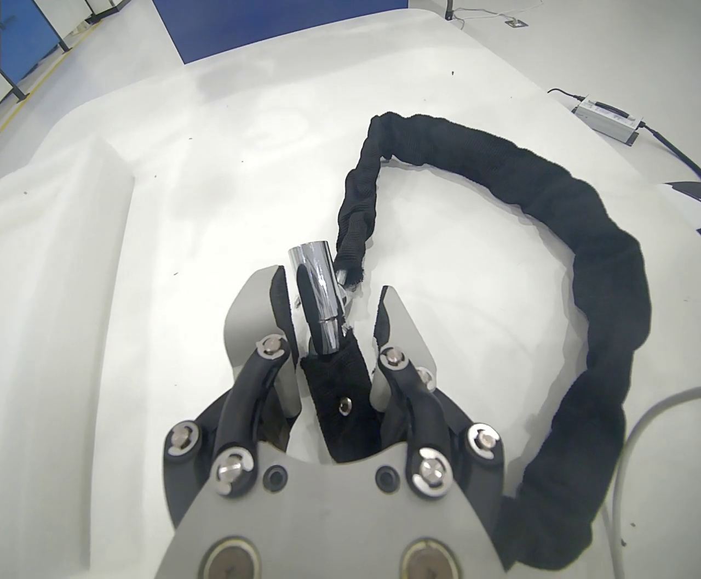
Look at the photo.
Query: Determine the additional camera distance of pixel (286, 75) over pixel (115, 249). Give it in cm. Leave out the unit.
Result: 11
Query: Depth to pixel (225, 372), please. Give it in cm. Leave out the unit.
Result: 14
Query: Judging from the image, how far is pixel (329, 135) from pixel (225, 372) (cm)? Leave out the unit.
Result: 21
Query: What's the spatial distance between pixel (110, 518) and pixel (220, 78) (cm)? Leave out the unit.
Result: 45
